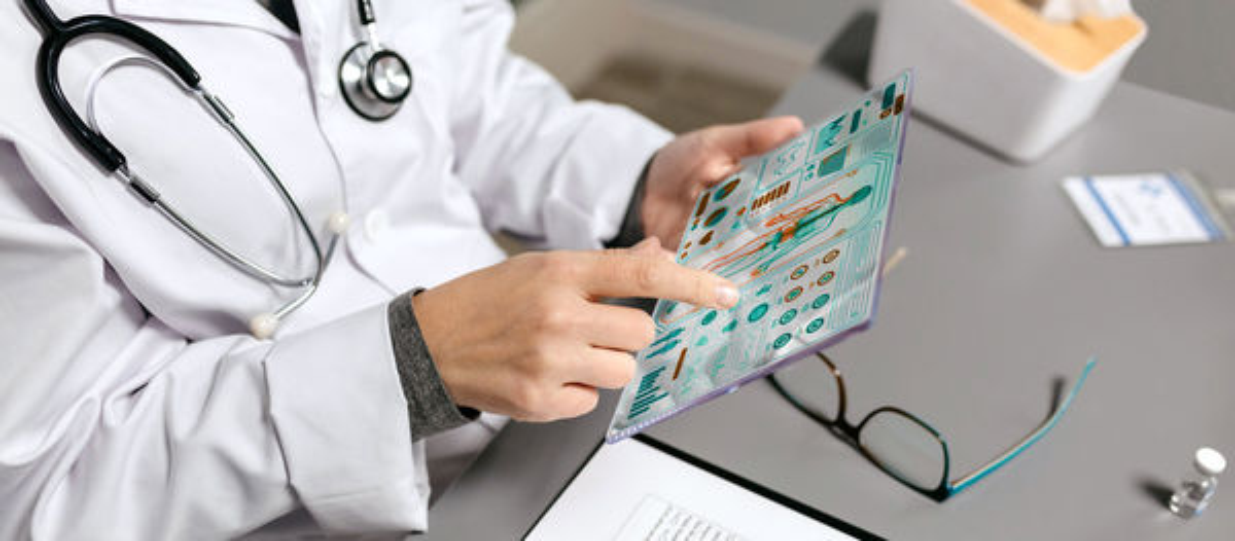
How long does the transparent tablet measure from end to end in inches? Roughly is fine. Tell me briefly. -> 10 inches.
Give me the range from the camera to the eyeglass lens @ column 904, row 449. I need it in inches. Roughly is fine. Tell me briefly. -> The eyeglass lens @ column 904, row 449 sits about 25 inches away.
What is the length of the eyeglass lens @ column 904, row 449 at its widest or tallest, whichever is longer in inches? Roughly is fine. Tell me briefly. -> About 2 inches, I think.
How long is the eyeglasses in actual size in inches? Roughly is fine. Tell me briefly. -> About 6 inches.
